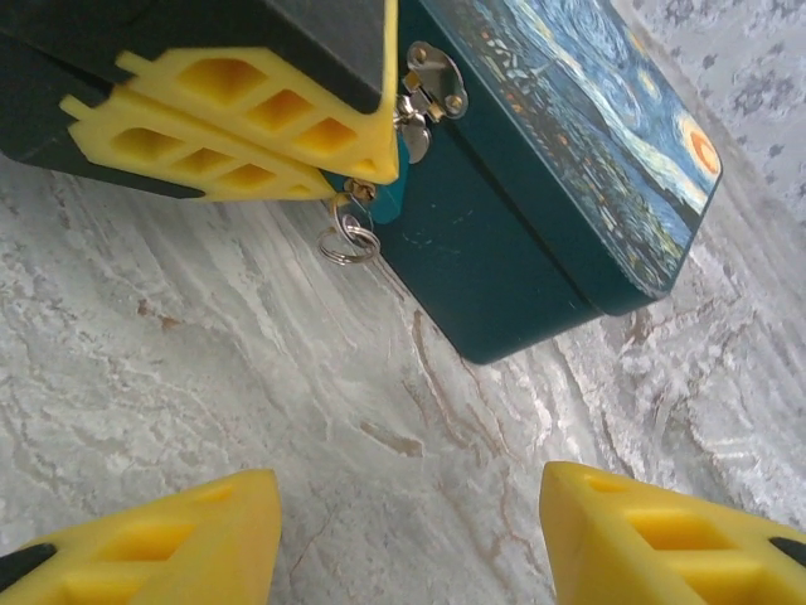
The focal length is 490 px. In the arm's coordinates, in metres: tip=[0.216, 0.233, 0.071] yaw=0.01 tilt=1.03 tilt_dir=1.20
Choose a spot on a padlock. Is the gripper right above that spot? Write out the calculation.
Padlock: at (391, 189)
Spot straight below the gripper: (301, 512)
Offset right in the image ≈ -0.005 m (measured parallel to the ground, though from here the point appears right of the landing spot)
Offset up in the image ≈ 0.069 m
Image right, in the arm's axes = (cos(yaw), sin(yaw)) = (cos(0.01), sin(0.01)) = (1.000, 0.010)
Image up, in the arm's axes = (-sin(yaw), cos(yaw)) = (-0.010, 1.000)
Move = offset right * image right + offset up * image up = -0.005 * (1.000, 0.010) + 0.069 * (-0.010, 1.000) = (-0.006, 0.069) m
New position = tip + move = (0.216, 0.233) + (-0.006, 0.069) = (0.210, 0.302) m
Length of the move = sqrt((-0.006)^2 + 0.069^2) = 0.069 m
Lined up (within 0.02 m)? 0.069 >= 0.02, so no
